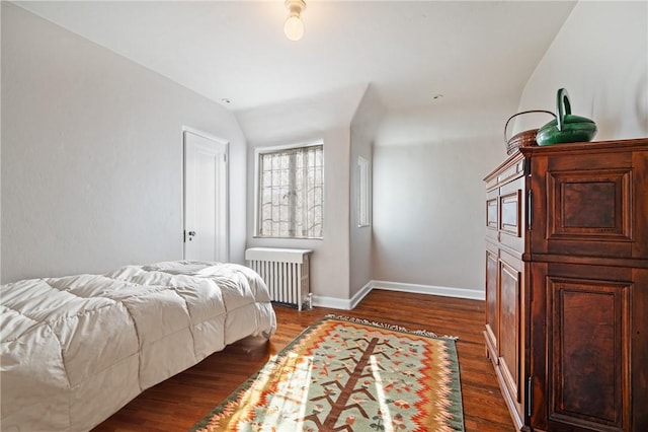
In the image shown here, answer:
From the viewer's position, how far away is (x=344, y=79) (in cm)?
280

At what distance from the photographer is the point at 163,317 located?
1625 millimetres

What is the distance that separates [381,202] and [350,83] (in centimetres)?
206

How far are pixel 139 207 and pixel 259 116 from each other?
1.86 meters

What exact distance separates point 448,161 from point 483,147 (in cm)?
48

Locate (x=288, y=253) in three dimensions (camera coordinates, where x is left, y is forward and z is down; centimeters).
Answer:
(45, 345, 46)

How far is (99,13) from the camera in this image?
1945mm

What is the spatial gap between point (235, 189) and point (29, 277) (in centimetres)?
222

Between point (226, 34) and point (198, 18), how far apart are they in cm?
22

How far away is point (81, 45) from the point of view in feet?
7.20

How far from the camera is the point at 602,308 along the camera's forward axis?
1149 mm

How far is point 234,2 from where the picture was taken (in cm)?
180

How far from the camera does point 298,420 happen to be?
4.94 feet

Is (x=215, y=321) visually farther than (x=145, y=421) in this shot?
Yes

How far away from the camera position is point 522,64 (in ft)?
8.17

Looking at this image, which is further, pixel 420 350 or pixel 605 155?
pixel 420 350

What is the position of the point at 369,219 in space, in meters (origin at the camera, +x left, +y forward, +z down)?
(-0.72, 4.40, 0.06)

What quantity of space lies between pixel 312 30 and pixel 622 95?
1.93 m

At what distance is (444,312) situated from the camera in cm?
331

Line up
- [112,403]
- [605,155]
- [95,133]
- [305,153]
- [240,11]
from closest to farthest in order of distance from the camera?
1. [605,155]
2. [112,403]
3. [240,11]
4. [95,133]
5. [305,153]

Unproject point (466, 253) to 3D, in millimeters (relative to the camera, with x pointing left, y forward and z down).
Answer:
(-2045, 3949, 531)

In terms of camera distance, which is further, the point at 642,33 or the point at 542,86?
the point at 542,86

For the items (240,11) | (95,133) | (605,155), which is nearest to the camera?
(605,155)
